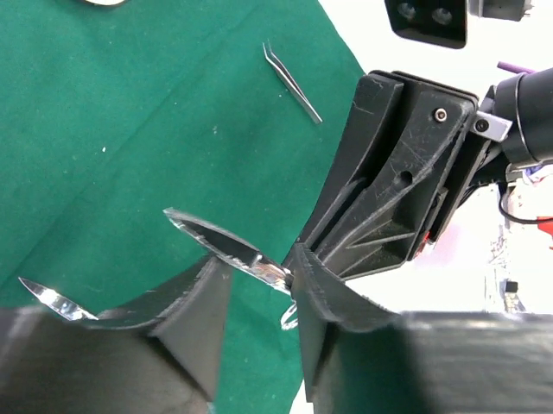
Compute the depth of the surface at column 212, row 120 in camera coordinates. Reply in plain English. I'd say 334 mm.
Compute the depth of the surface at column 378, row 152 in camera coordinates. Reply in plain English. I'd say 183 mm.
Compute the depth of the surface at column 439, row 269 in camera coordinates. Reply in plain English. I'd say 620 mm.
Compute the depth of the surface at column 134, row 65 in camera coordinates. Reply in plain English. I'd say 289 mm.
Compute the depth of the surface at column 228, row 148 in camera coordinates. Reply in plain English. I'd say 344 mm.
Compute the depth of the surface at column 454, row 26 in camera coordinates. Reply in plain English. I'd say 158 mm.
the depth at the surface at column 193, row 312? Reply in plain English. 75 mm or so.
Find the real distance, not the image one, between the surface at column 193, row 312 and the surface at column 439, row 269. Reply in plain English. About 638 mm, straight-line.
